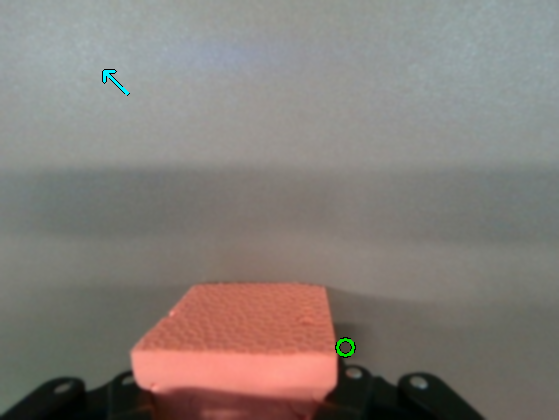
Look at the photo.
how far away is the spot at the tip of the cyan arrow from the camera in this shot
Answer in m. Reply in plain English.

The spot at the tip of the cyan arrow sits about 0.141 m away.

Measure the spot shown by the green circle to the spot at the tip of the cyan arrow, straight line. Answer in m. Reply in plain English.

Straight line: 0.158 m.

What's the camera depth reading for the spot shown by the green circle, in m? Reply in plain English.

It's roughly 0.160 m from the lens.

